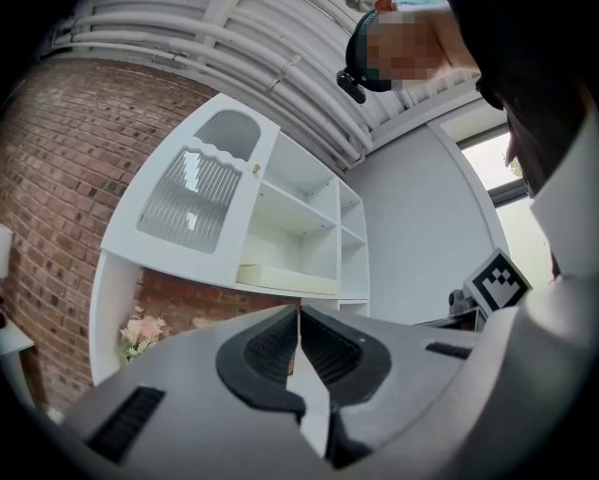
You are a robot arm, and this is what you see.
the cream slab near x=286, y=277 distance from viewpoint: 15.4 inches.
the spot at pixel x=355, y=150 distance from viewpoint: 47.2 inches.
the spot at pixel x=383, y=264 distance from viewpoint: 39.8 inches.
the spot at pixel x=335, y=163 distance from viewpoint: 61.2 inches.
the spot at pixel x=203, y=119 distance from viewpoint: 12.2 inches.
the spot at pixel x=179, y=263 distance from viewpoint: 9.1 inches.
